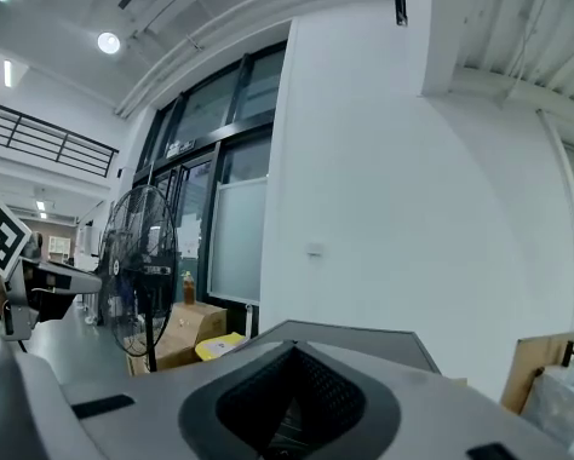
Which of the point at (x=228, y=264) and the point at (x=221, y=125) is the camera farther from?
The point at (x=221, y=125).

Which is at less depth: the point at (x=443, y=174) or the point at (x=217, y=147)?
The point at (x=443, y=174).

Looking at this photo, is the point at (x=219, y=172) or the point at (x=394, y=246) farther from where the picture was taken?
The point at (x=219, y=172).

